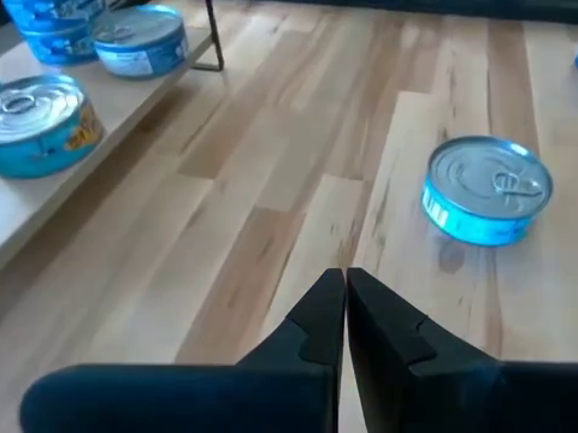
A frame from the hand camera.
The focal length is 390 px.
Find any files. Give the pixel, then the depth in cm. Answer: I can't tell, because I don't see any files.
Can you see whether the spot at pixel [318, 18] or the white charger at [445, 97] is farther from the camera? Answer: I can't spot any white charger.
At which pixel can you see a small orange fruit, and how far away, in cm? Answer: I don't see a small orange fruit.
